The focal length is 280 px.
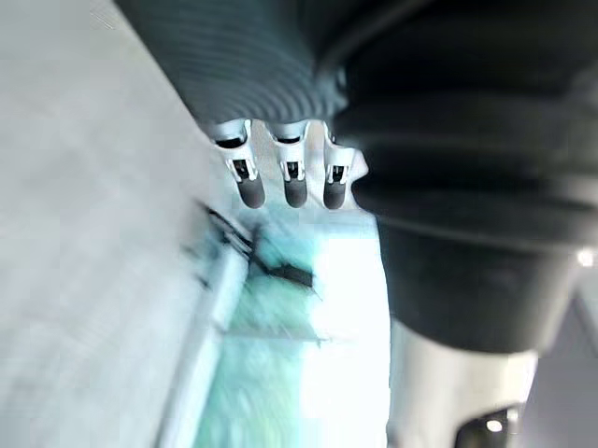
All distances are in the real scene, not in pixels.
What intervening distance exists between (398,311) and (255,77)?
72 mm

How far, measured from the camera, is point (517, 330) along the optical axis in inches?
2.49

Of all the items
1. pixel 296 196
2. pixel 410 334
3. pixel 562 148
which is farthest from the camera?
pixel 296 196

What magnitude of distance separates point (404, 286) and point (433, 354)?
19 mm

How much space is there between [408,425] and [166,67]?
0.399 ft

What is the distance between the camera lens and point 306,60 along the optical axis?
0.062m

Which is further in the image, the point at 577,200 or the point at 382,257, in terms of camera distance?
the point at 382,257

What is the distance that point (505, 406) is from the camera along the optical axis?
0.070 m

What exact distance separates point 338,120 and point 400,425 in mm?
90

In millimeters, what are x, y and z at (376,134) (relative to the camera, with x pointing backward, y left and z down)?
(-61, -15, -21)

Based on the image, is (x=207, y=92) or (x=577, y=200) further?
(x=207, y=92)

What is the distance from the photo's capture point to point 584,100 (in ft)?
0.152

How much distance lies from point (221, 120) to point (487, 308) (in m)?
0.091

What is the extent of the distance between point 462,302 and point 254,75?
0.074m

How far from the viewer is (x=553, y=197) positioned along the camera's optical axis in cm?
5.2

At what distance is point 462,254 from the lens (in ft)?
0.205

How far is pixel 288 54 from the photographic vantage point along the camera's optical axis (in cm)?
6.2

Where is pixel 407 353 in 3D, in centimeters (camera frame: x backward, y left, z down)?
(-7.8, -2.8, 3.3)

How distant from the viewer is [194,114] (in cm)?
9.1

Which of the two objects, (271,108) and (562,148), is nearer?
(562,148)

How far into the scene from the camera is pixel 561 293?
6.1cm

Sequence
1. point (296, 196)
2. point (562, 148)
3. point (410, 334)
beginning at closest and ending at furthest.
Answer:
1. point (562, 148)
2. point (410, 334)
3. point (296, 196)

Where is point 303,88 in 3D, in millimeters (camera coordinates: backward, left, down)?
(-70, 1, -36)
